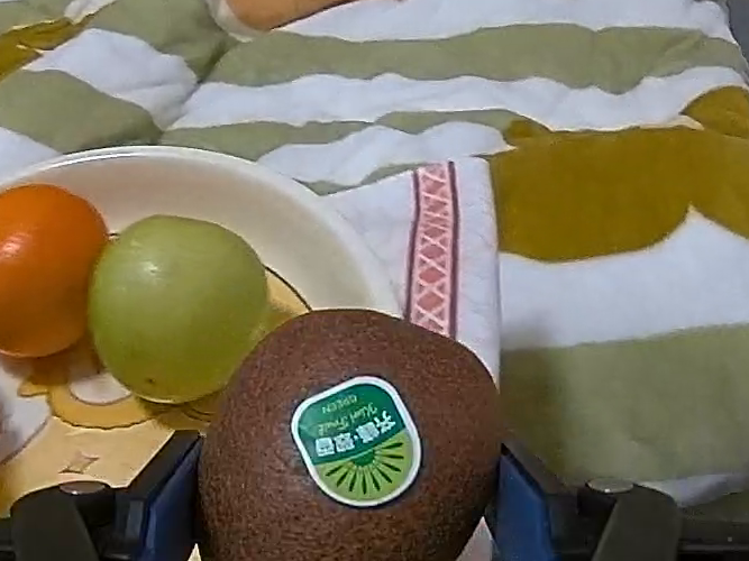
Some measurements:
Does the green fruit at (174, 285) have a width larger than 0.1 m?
No
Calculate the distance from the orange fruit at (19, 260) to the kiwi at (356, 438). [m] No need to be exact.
0.17
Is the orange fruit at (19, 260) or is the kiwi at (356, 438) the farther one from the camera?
orange fruit
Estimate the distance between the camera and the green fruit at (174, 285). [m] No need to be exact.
0.23
